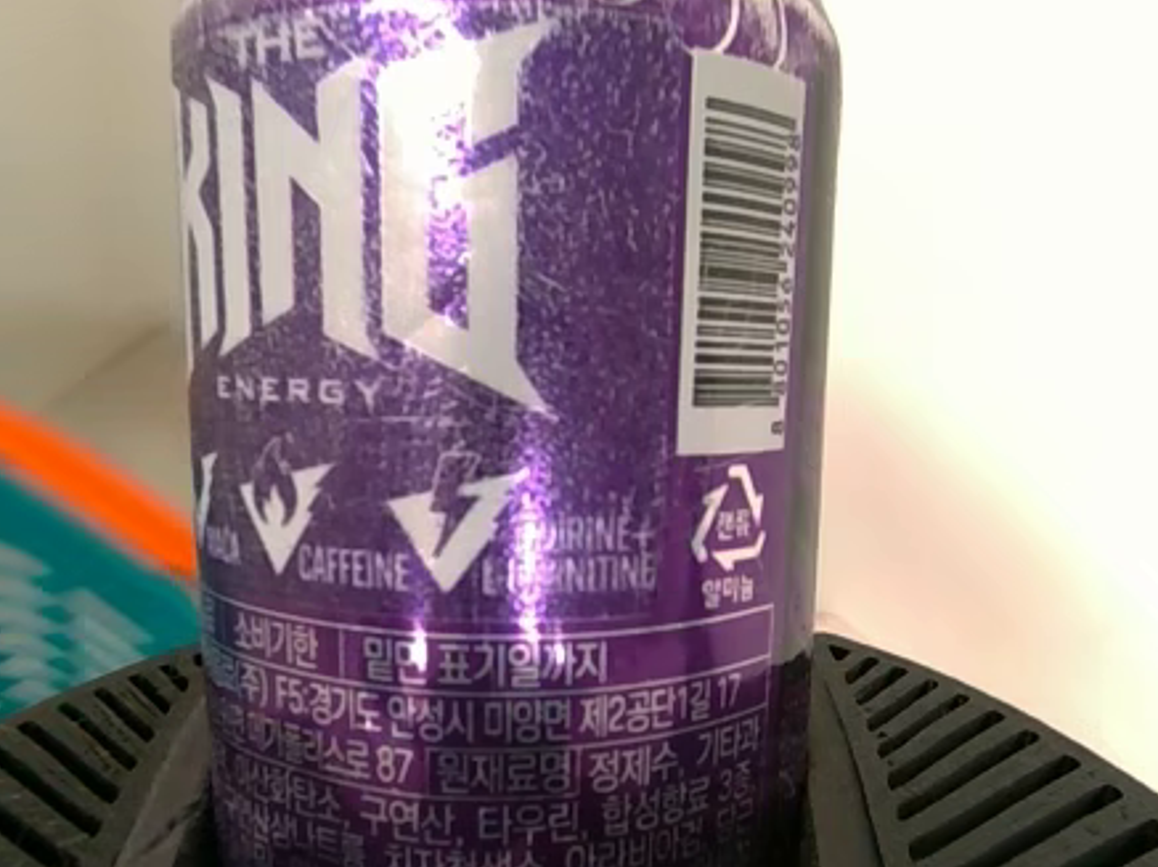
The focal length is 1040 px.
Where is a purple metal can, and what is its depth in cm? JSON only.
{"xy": [507, 200], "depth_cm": 7.2}
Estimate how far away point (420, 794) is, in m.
0.080
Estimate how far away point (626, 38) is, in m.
0.072
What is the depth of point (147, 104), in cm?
39.4
